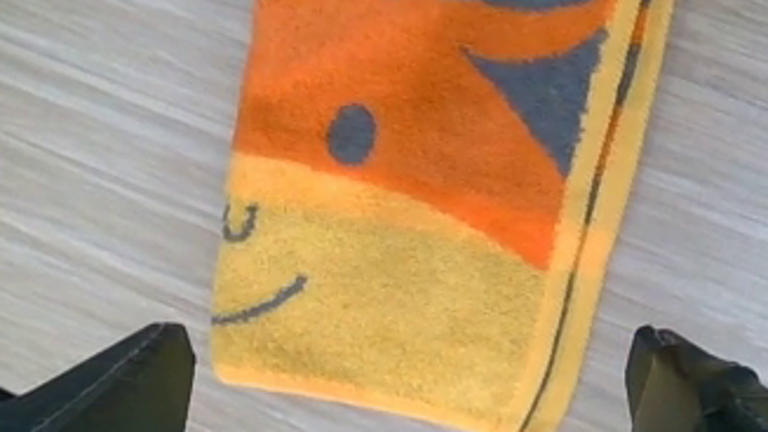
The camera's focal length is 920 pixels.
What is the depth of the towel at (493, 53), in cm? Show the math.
Actual span ≈ 13.4 cm
Endpoints: (248, 67), (665, 44)
Apparent span = √((665 - 248)² + (67 - 44)²) = 418 px
Distance = focal length · actual span / apparent span = 920 · 13.4 / 418 = 29.5 cm
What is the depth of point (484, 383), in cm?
31.8
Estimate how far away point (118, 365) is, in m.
0.12
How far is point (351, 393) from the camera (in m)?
0.33
